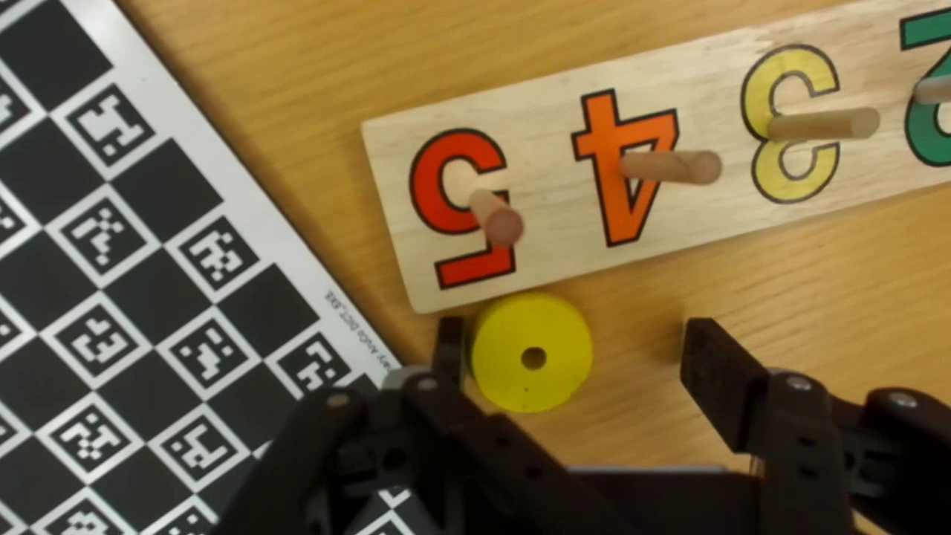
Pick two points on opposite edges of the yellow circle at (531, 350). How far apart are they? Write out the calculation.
True size ≈ 3.6 cm
Edges: (531, 293), (531, 413)
Apparent size = 413 - 293 = 120 px
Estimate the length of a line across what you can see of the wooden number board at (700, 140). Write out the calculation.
True size ≈ 14.5 cm
Edges: (385, 220), (912, 88)
Apparent size = √((912 - 385)² + (220 - 88)²) = 543 px
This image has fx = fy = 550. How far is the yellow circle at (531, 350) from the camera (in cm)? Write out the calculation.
Distance = focal length × true size / apparent size = 550 × 3.6 / 120 = 16.5 cm
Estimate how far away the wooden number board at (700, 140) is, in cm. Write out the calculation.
Distance = focal length × true size / apparent size = 550 × 14.5 / 543 = 14.7 cm
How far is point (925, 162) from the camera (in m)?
0.15
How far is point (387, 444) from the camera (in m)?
0.11
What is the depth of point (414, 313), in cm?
16.1
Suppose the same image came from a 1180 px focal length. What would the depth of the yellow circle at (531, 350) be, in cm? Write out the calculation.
Distance = focal length × true size / apparent size = 1180 × 3.6 / 120 = 35.4 cm
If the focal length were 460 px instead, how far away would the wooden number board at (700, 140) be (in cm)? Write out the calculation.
Distance = focal length × true size / apparent size = 460 × 14.5 / 543 = 12.3 cm
